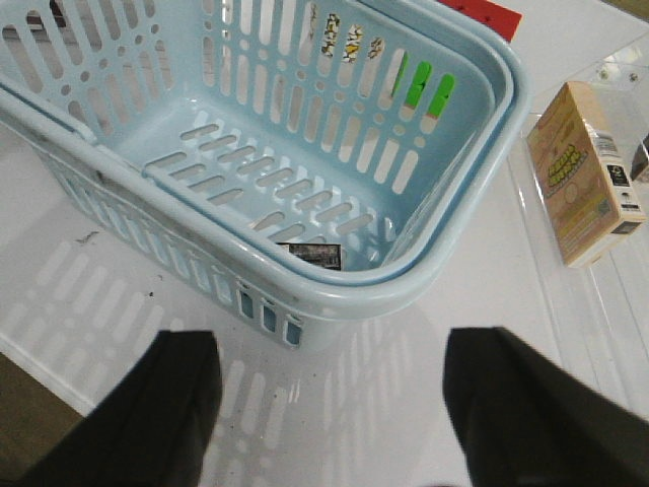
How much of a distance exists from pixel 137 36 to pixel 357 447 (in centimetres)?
36.8

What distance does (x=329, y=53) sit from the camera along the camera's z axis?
391 mm

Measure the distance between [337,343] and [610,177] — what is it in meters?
0.261

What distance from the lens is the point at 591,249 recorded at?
16.94 inches

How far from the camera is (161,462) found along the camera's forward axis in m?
0.074

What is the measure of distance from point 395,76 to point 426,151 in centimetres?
6.3

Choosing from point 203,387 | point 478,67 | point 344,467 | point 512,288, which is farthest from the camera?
point 512,288

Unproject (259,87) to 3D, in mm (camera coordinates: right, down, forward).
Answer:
(-59, -136, 473)

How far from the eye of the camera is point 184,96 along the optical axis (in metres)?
0.493

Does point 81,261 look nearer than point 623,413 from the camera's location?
No

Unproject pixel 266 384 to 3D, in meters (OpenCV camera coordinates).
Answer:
(-0.041, 0.114, 0.375)

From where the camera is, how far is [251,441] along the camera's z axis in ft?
1.162

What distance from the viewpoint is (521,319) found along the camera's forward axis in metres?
0.434

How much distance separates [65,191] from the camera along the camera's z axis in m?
0.404

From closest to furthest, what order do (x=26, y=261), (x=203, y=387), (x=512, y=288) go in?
1. (x=203, y=387)
2. (x=26, y=261)
3. (x=512, y=288)

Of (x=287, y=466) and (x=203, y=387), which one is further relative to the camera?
(x=287, y=466)

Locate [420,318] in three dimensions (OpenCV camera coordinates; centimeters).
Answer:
(8.3, 7.3, 42.1)

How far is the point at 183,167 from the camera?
45.8 cm

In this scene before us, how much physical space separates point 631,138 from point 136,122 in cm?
44.6

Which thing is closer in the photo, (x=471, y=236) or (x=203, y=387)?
(x=203, y=387)

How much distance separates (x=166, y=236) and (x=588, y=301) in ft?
1.208

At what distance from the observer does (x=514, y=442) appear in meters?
0.079

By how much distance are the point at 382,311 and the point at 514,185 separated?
0.342m
